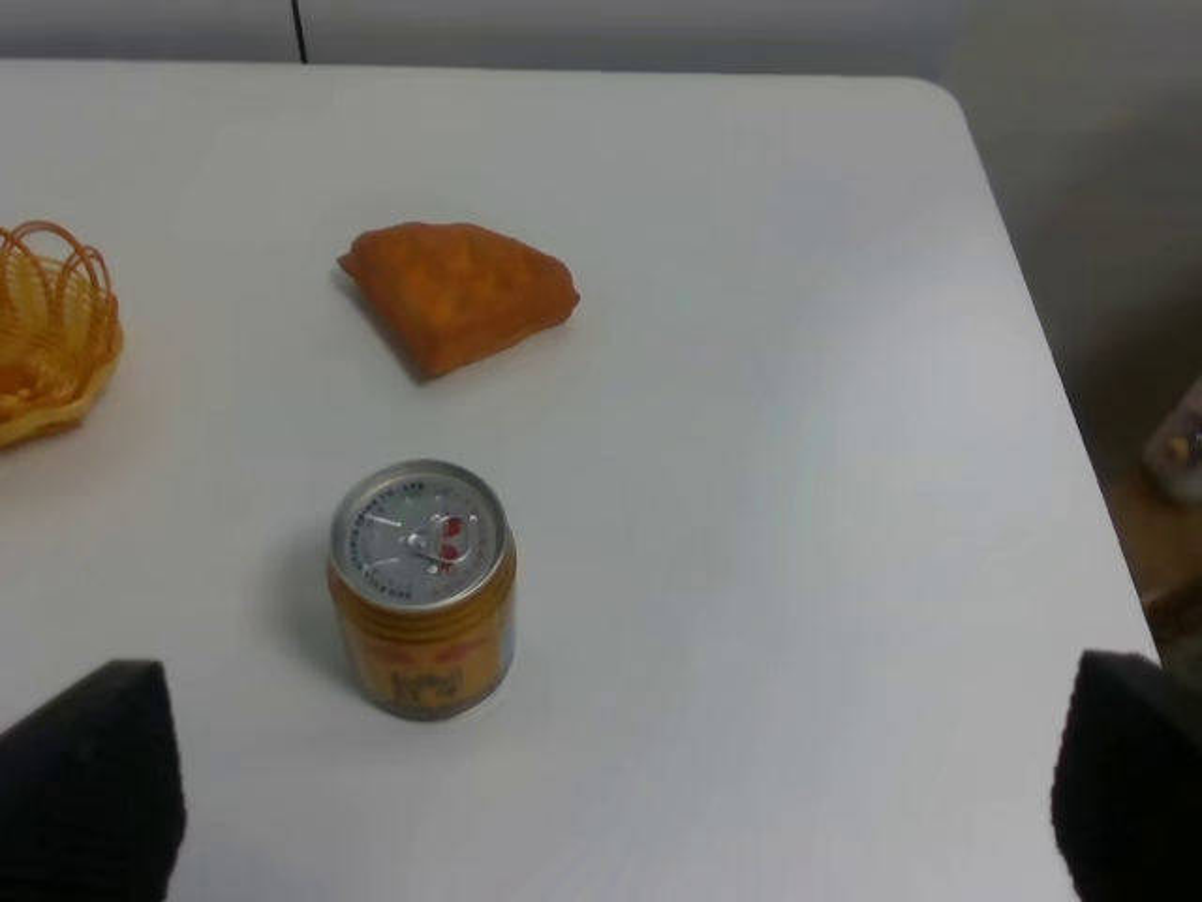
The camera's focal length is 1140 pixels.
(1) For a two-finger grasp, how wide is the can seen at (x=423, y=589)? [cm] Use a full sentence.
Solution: Edge to edge, the can seen at (x=423, y=589) spans 6 centimetres.
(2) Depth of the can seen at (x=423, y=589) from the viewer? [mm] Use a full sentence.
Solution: From the viewpoint of this photo, the can seen at (x=423, y=589) is 373 millimetres away.
